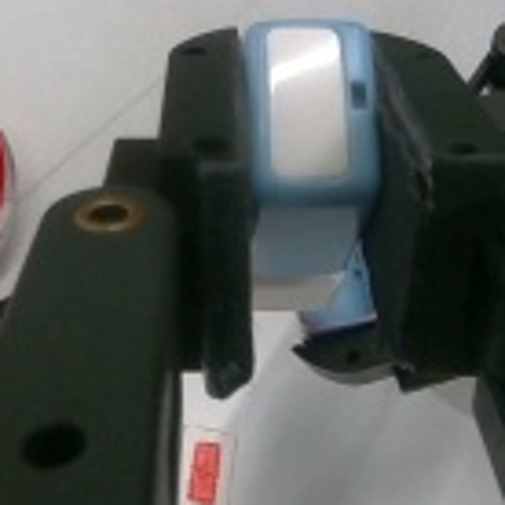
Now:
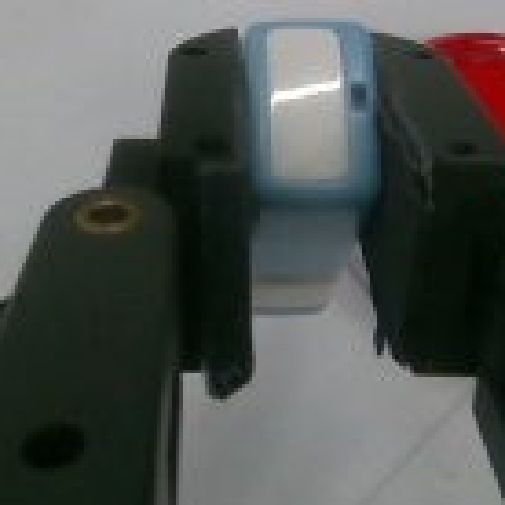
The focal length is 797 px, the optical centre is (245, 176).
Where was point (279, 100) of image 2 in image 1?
moved
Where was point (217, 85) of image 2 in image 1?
on the gripper
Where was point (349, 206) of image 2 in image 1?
on the gripper
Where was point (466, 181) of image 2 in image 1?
on the gripper
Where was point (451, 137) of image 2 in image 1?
on the gripper
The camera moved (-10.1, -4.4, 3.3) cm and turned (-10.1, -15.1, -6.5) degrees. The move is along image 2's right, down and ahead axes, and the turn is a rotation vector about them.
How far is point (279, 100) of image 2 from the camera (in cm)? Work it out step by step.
Match in image 1: it moved, so can't triangulate
Depth ≈ 10.4 cm
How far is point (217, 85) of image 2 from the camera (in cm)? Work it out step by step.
Match in image 1: it moves with the camera, so can't triangulate
Depth ≈ 10.1 cm
